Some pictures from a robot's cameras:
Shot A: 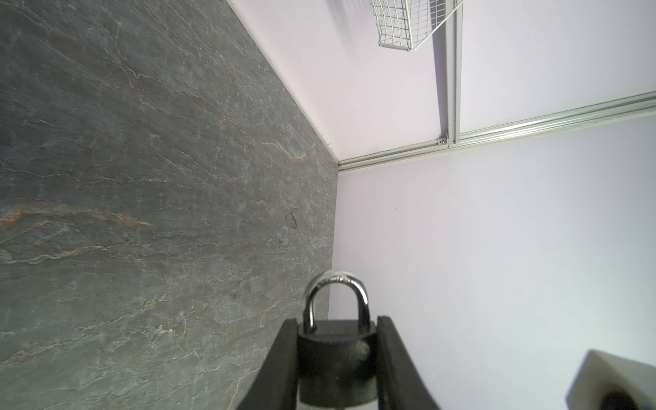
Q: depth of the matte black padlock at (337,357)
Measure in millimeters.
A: approx. 79 mm
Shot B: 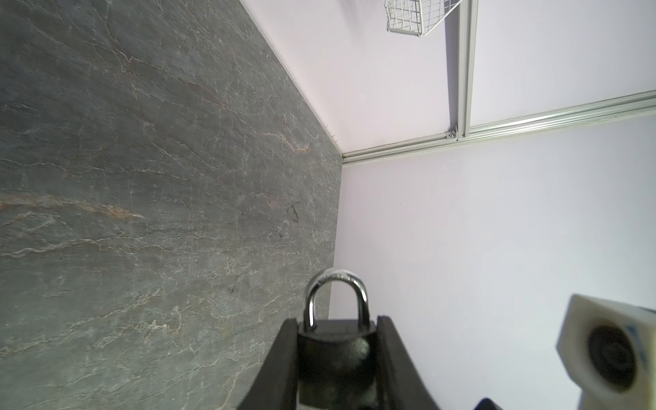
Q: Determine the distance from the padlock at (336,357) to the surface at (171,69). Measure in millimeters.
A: approx. 376 mm
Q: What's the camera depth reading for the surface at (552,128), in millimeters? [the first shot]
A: approx. 644 mm
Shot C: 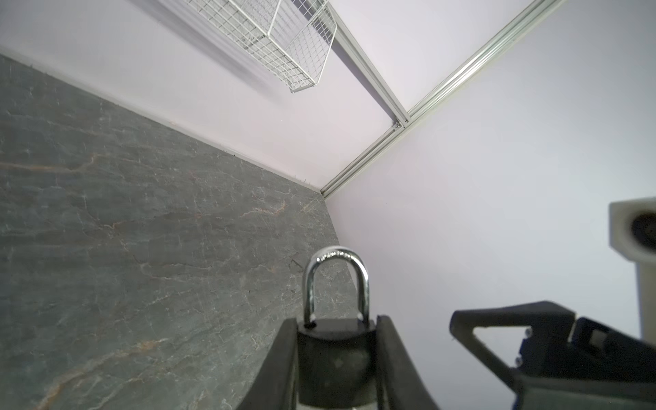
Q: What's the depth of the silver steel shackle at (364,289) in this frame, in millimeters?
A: approx. 92 mm
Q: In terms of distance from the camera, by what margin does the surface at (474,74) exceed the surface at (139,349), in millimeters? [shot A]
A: approx. 304 mm
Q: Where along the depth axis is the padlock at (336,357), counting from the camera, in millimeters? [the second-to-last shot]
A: approx. 78 mm
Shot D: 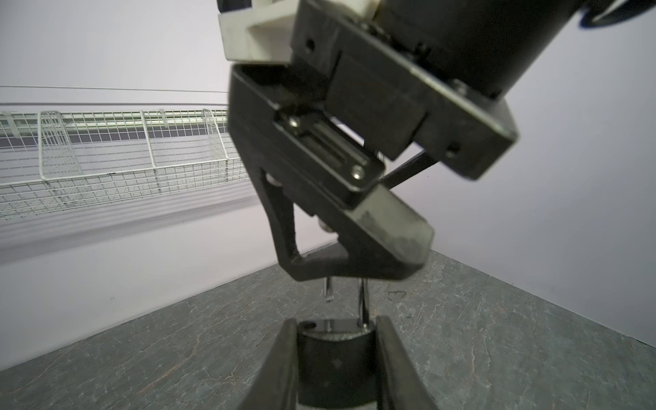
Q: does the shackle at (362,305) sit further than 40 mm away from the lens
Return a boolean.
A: true
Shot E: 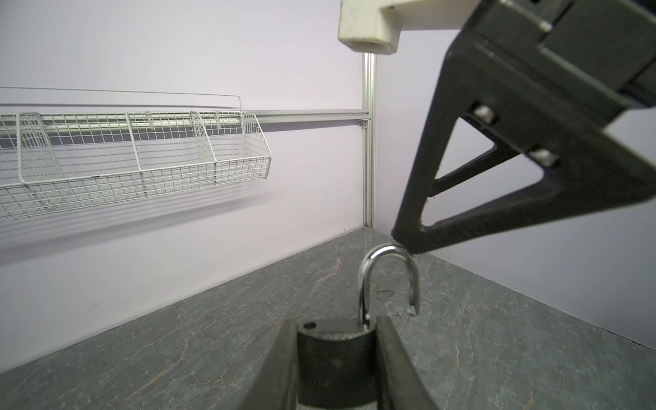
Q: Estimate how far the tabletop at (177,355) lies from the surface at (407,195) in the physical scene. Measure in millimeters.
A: approx. 508 mm
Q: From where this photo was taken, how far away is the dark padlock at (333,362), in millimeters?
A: approx. 87 mm
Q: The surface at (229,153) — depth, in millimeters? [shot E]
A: approx. 573 mm
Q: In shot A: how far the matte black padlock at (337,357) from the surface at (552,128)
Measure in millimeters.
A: approx. 869 mm
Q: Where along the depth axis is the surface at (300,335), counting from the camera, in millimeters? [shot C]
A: approx. 85 mm
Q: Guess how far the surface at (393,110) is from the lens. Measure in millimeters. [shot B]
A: approx. 677 mm
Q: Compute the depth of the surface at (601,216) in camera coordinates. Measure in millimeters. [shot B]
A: approx. 525 mm
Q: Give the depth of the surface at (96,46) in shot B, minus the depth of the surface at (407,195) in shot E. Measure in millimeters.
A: 135 mm
